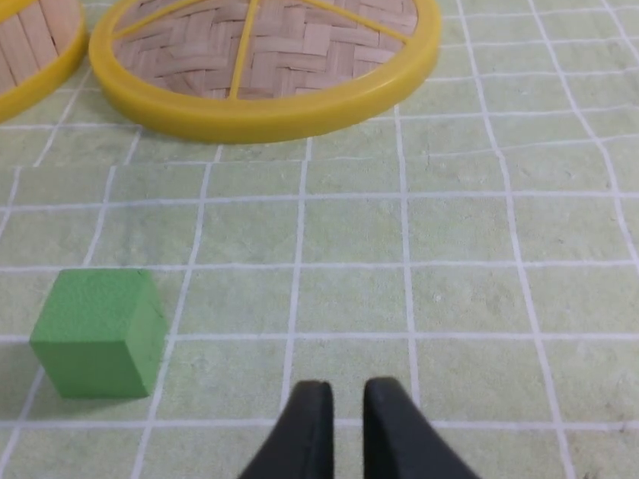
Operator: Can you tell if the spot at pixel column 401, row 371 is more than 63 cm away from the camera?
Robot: No
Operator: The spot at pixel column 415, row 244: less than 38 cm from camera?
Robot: Yes
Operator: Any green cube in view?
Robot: Yes
